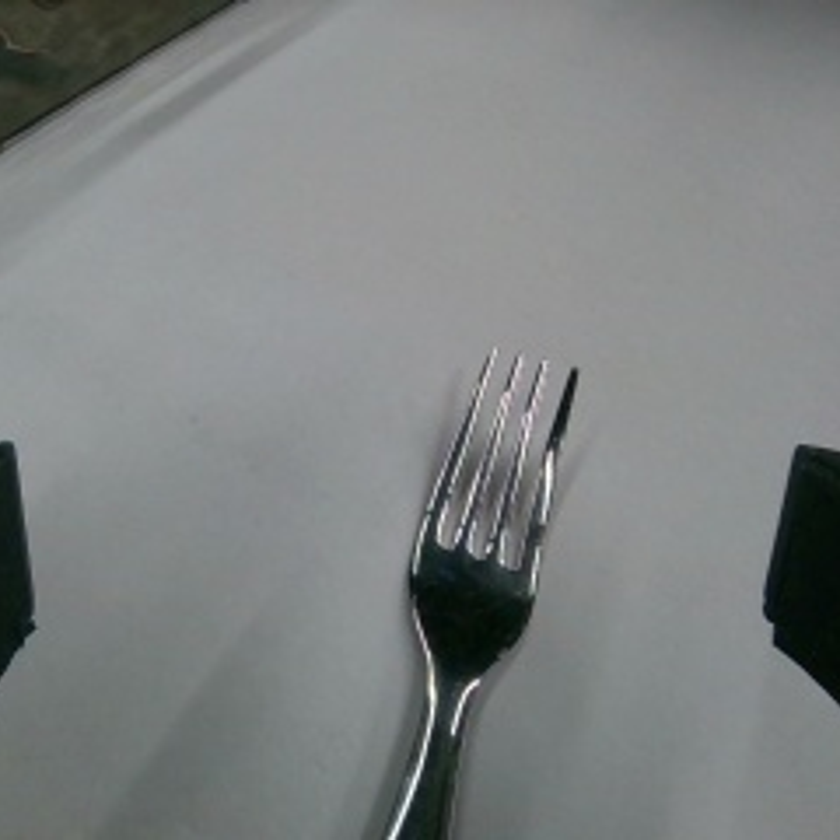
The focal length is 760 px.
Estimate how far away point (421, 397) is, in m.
0.172
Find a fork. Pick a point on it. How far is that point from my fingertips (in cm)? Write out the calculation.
Where the fingertips would meet: pixel (394, 471), depth ≈ 11.4 cm
Fork: pixel (474, 565), depth ≈ 14.6 cm
Ahead = object depth - fingertip depth = 14.6 - 11.4 = 3.2 cm
Right of the fingertips ≈ 1.8 cm
Down from the fingertips ≈ 2.0 cm
Total distance = sqrt(ahead^2 + right^2 + down^2) = sqrt(3.2^2 + 1.8^2 + 2.0^2) = 4.2 cm
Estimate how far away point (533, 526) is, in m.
0.154
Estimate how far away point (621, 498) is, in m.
0.160
